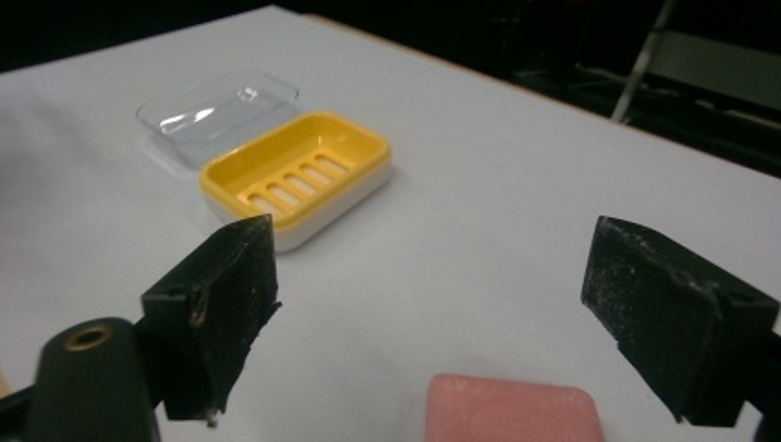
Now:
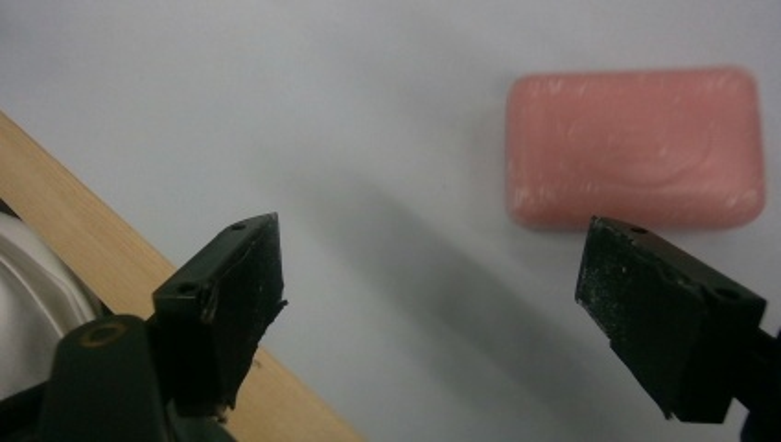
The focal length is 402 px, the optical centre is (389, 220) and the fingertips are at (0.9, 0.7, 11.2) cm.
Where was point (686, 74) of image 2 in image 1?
[548, 388]
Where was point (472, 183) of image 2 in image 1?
out of view
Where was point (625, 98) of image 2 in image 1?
[509, 400]
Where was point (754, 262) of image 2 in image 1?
out of view
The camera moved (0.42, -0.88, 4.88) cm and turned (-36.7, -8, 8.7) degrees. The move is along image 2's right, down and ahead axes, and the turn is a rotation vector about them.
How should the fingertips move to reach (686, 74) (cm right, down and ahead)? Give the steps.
Same point in image 1: (548, 388)
Lens distortion: small
Without the rotation = (548, 388) rotated by (36.7, 8, -8.7) degrees = (616, 91)
Parallax in x = 616 - 686 = -70 px
Pixels from centre = 616 - 389 = 227 px
Depth = (focal length * move right - pixels from centre * move ahead) / parallax = (402 * 0.42 - 227 * 4.88) / (-70) = (168.84 - 1107.76) / (-70) = -938.92 / (-70) = 13.4 cm
Right of the camera = (x - centre x) * depth / focal length = (686 - 389) * 13.4 / 402 = 9.9 cm
Down from the camera = (y - centre y) * depth / focal length = (74 - 220) * 13.4 / 402 = -4.9 cm
Offset = (right, down, depth) - fingertips = (9.9, -4.9, 13.4) - (0.9, 0.7, 11.2) = (9.0, -5.6, 2.2) cm
Between the fingers? no
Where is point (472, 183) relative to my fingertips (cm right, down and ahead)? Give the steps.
Same point in image 1: out of view, so can't triangulate
Depth ≈ 16.7 cm
Right of the camera = (x - centre x) * depth / focal length = (472 - 389) * 16.7 / 402 = 3.4 cm
Down from the camera = (y - centre y) * depth / focal length = (183 - 220) * 16.7 / 402 = -1.5 cm
Offset = (right, down, depth) - fingertips = (3.4, -1.5, 16.7) - (0.9, 0.7, 11.2) = (2.5, -2.2, 5.5) cm
Between the fingers? no
